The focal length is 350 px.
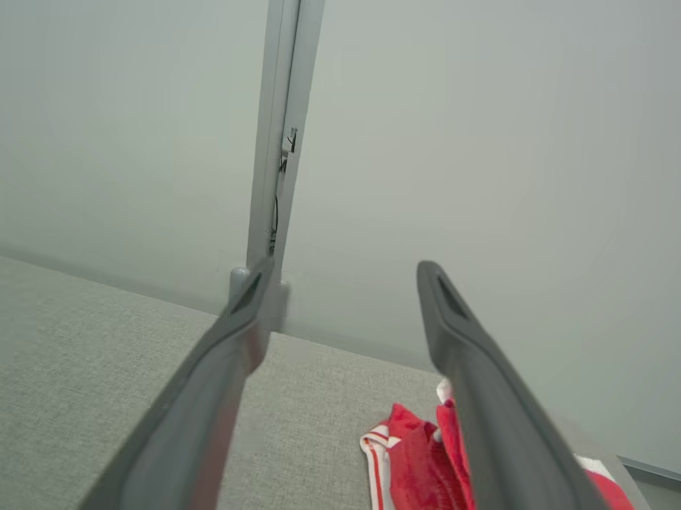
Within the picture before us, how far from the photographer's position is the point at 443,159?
492 millimetres

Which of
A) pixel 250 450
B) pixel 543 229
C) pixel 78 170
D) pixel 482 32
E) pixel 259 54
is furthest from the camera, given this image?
pixel 78 170

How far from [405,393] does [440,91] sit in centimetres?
37.4

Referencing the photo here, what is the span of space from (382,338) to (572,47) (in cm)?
52.7

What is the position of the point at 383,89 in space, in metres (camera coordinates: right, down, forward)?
(0.057, -0.221, 0.461)

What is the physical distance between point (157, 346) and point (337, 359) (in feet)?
0.54

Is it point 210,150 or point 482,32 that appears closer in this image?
point 482,32

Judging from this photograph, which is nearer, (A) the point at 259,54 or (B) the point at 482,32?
(B) the point at 482,32

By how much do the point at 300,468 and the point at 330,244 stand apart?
379mm

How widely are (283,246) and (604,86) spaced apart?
1.660ft

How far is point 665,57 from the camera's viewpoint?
1.292ft

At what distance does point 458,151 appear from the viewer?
48.3 centimetres

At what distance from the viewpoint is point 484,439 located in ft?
0.20

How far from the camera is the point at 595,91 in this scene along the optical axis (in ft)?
1.39

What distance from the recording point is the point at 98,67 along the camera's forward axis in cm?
50.2

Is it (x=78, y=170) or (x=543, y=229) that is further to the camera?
(x=78, y=170)

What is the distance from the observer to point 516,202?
0.51m

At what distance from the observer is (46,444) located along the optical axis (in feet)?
0.72

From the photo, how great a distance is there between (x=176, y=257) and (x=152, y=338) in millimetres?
353

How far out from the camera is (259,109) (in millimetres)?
499

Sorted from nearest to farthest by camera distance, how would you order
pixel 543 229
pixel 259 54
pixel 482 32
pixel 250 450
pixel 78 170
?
1. pixel 250 450
2. pixel 482 32
3. pixel 259 54
4. pixel 543 229
5. pixel 78 170

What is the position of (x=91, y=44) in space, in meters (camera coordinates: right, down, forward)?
(-0.351, -0.297, 0.487)

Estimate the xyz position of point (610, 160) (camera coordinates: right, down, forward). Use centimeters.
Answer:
(37.0, -13.0, 45.9)
